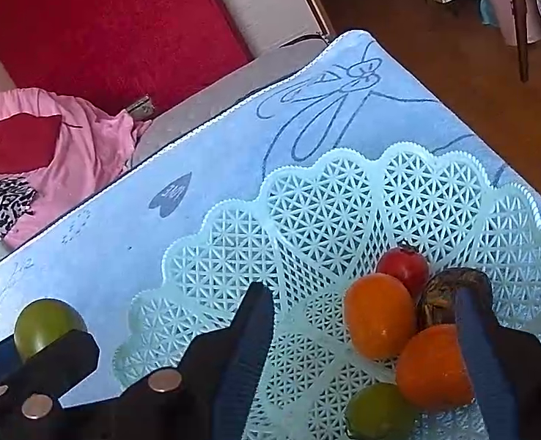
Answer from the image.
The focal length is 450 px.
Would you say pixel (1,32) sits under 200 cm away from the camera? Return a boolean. False
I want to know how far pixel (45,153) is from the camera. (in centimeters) Around 178.3 cm.
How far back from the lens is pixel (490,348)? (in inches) Around 3.2 in.
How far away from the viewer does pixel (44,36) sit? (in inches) Around 115.5 in.
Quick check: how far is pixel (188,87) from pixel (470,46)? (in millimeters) Around 1944 mm.
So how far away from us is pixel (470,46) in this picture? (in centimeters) Around 205.1 cm.
